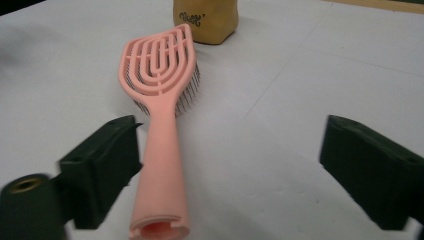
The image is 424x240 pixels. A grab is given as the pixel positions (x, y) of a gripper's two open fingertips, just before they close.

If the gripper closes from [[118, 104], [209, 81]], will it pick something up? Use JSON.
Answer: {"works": true}

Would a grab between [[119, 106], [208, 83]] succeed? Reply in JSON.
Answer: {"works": true}

